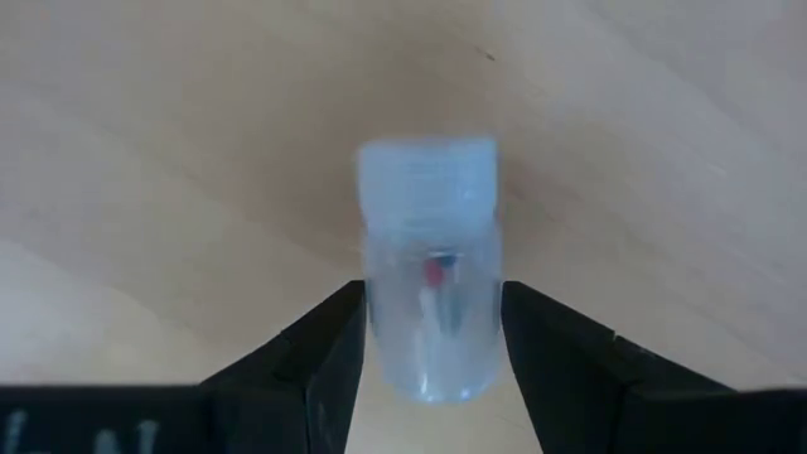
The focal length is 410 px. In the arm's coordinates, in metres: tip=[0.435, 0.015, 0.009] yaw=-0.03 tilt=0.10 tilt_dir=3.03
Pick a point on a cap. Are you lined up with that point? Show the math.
Cap: pixel (426, 170)
Going straight down, the gripper lands at: (443, 282)
Gap right in the picture ~ -0.006 m
Gap up in the picture ~ 0.032 m
Picture right, in the arm's axes = (cos(yaw), sin(yaw)) = (cos(-0.03), sin(-0.03)) = (1.000, -0.030)
Picture up, in the arm's axes = (-sin(yaw), cos(yaw)) = (0.030, 1.000)
Move = gap right * picture right + gap up * picture up = -0.006 * (1.000, -0.030) + 0.032 * (0.030, 1.000) = (-0.005, 0.032) m
Target = tip + move = (0.435, 0.015) + (-0.005, 0.032) = (0.430, 0.047) m
Length of the move = sqrt((-0.005)**2 + 0.032**2) = 0.032 m
Lined up (within 0.02 m)? 0.032 >= 0.02, so no
